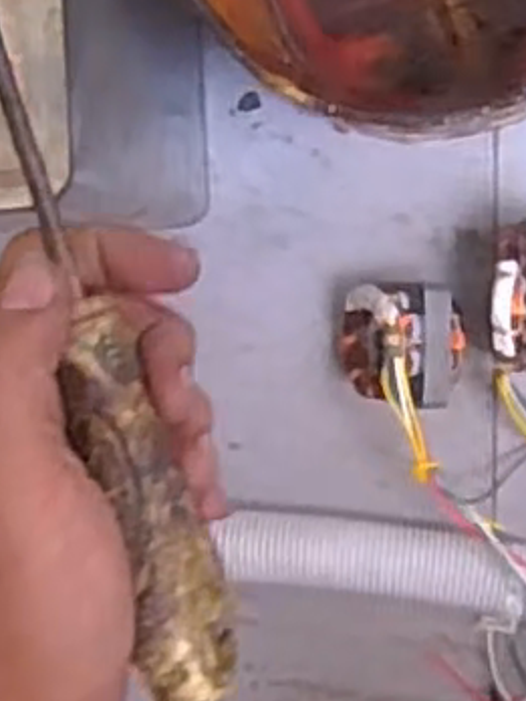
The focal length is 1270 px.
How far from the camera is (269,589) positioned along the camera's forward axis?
0.645 meters

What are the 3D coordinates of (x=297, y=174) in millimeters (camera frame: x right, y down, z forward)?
(18, -95, 674)

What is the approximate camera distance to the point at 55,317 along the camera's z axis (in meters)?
0.314

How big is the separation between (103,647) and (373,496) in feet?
1.162

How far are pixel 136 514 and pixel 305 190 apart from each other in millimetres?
376

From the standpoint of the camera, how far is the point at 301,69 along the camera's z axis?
0.653 meters

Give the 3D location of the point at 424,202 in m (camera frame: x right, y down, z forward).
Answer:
(0.084, -0.077, 0.658)

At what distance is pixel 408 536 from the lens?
2.117 ft

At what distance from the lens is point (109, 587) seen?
30.6 centimetres

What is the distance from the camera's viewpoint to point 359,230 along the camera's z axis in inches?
26.48

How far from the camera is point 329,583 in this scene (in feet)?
2.107

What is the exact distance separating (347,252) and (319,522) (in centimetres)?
14.0

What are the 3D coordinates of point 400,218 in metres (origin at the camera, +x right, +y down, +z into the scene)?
(0.072, -0.070, 0.664)

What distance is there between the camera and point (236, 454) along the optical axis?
0.652 meters

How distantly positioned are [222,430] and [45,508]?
361 mm

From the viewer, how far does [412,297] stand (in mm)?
608
